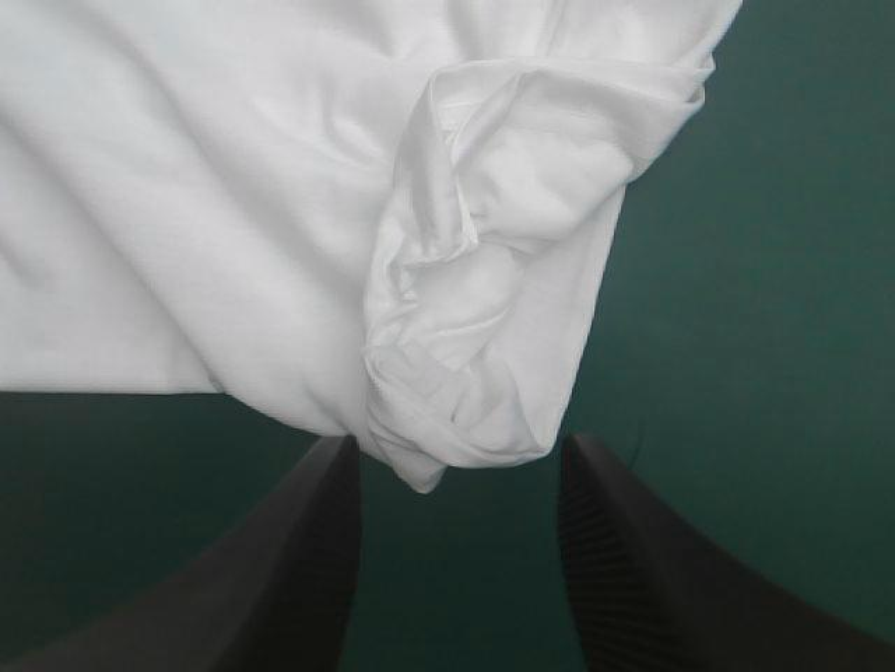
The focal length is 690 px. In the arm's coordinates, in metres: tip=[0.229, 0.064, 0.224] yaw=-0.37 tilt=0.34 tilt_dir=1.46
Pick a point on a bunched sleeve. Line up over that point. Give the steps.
Bunched sleeve: at (462, 350)
Spot straight below the gripper: (480, 381)
Gap right in the image ≈ -0.007 m
Gap up in the image ≈ 0.011 m
Image right, in the arm's axes = (cos(yaw), sin(yaw)) = (cos(-0.37), sin(-0.37)) = (0.932, -0.362)
Image up, in the arm's axes = (-sin(yaw), cos(yaw)) = (0.362, 0.932)
Move = gap right × image right + gap up × image up = -0.007 × (0.932, -0.362) + 0.011 × (0.362, 0.932) = (-0.003, 0.013) m
Goal = tip + move = (0.229, 0.064) + (-0.003, 0.013) = (0.226, 0.077) m
Distance to move = √((-0.003)² + 0.013²) = 0.013 m
Lined up to begin with (within 0.02 m)? 0.013 < 0.02, so yes
